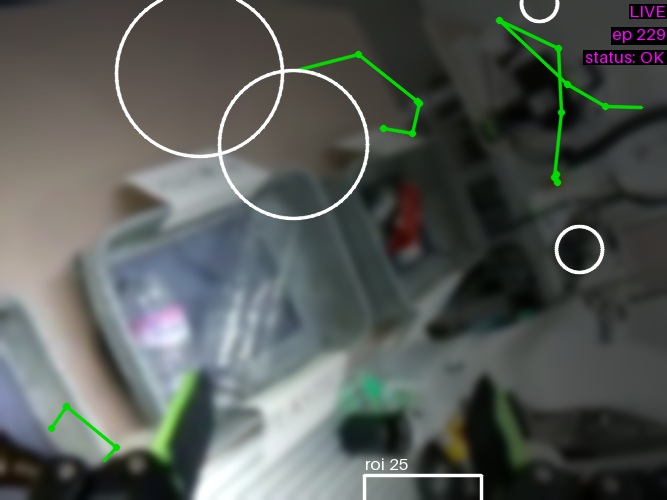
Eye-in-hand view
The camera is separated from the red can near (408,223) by 76.4 centimetres.
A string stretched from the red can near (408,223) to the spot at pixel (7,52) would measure 63.3 centimetres.
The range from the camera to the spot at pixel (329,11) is 86.6 centimetres.
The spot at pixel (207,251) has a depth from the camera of 53.5 centimetres.
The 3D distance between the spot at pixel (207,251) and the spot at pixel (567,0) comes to 299.4 centimetres.
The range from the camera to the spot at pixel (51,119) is 44.4 centimetres.
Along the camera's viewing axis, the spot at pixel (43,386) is 35.5 centimetres out.
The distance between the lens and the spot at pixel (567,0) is 245.2 centimetres.
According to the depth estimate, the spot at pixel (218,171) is 49.2 centimetres from the camera.
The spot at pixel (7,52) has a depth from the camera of 41.7 centimetres.
